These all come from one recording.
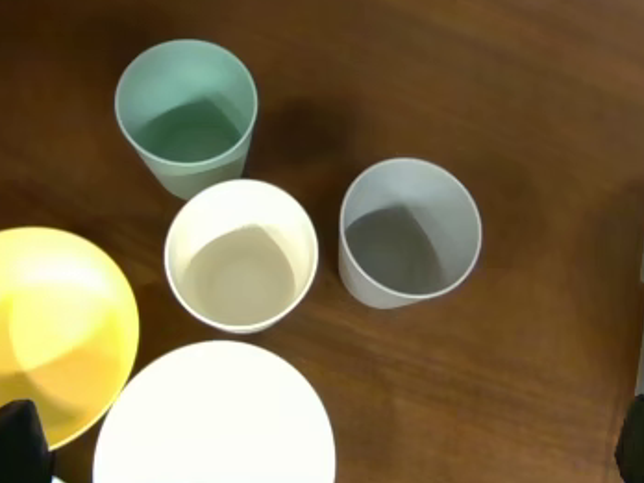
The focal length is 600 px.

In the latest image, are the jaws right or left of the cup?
right

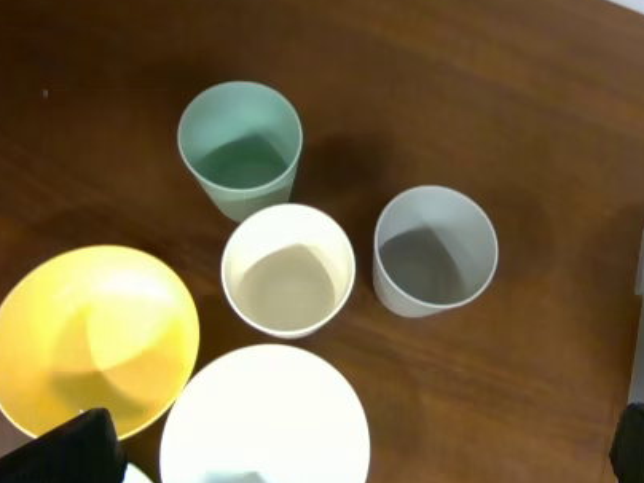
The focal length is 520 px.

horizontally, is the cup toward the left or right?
right

